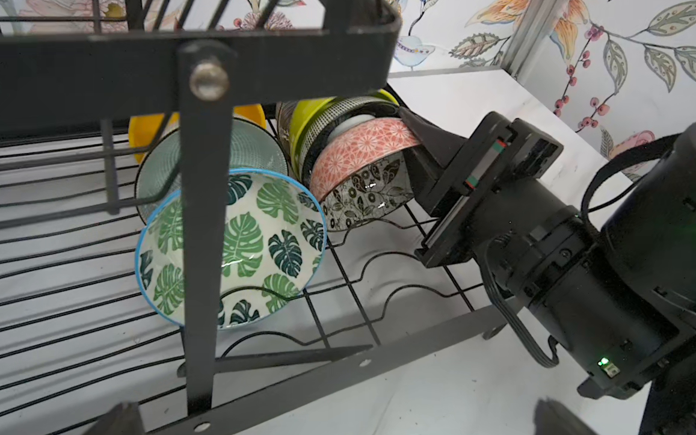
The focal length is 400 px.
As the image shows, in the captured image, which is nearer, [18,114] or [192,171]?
[18,114]

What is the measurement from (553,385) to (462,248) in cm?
15.1

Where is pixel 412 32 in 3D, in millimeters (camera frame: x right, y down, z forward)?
(101, -275, 635)

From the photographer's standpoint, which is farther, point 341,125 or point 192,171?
point 341,125

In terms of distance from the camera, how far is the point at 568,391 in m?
0.338

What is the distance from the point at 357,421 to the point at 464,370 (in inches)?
3.83

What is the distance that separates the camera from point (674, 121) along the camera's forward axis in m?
0.566

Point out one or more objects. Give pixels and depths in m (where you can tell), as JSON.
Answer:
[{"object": "aqua bowl", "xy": [249, 151]}, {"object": "rack", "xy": [17, 76], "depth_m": 0.071}, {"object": "leaf bowl", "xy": [261, 246], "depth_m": 0.319}]

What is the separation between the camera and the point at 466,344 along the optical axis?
34.4 cm

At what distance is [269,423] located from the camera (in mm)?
273

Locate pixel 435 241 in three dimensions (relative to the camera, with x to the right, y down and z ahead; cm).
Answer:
(5.6, 1.4, 26.1)

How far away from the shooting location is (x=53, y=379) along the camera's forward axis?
0.845 ft

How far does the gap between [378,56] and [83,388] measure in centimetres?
27.3

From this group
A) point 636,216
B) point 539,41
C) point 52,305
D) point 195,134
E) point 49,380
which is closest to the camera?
point 195,134

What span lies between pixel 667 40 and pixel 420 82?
33.3 centimetres

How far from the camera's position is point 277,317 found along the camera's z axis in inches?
12.13

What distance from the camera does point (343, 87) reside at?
0.107 metres

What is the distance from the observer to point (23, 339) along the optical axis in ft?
0.878
